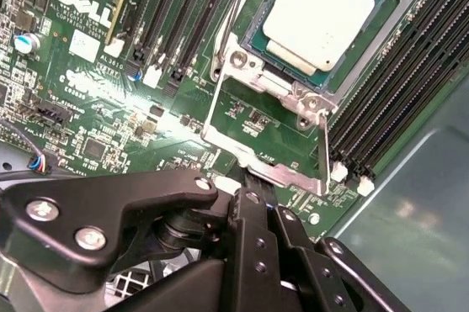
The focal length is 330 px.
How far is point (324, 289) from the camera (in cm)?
8.7
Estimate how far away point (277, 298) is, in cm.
7.6
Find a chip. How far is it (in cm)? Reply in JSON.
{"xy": [93, 150], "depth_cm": 19.8}
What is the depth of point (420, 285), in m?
0.19
